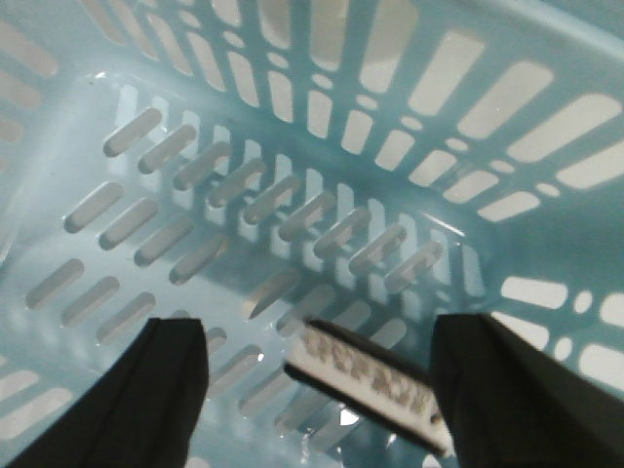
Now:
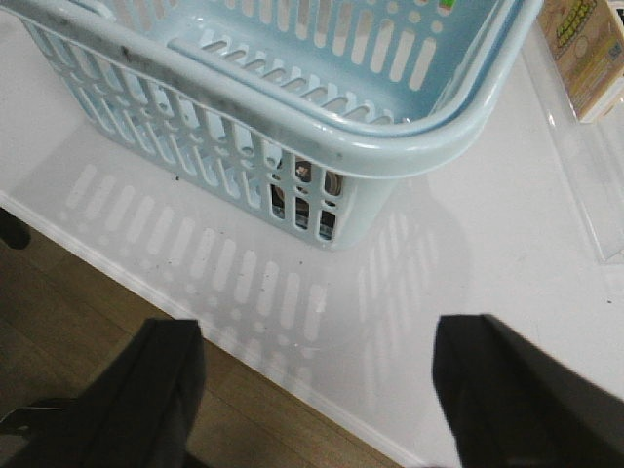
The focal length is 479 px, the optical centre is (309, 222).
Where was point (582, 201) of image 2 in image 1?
out of view
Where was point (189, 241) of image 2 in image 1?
out of view
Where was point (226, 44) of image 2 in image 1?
[161, 117]
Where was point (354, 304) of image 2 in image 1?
out of view
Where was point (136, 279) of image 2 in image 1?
out of view
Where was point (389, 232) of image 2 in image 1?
hidden
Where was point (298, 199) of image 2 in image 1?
out of view
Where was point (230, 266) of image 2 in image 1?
out of view
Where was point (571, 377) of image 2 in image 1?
on the gripper
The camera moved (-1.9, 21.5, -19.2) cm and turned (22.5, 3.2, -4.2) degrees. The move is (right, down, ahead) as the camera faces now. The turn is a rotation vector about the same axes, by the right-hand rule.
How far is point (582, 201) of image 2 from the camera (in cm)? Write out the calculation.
In image 1: out of view, so can't triangulate
Depth by eye ≈ 42.0 cm
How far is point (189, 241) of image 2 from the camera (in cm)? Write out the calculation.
In image 1: out of view, so can't triangulate
Depth by eye ≈ 37.8 cm
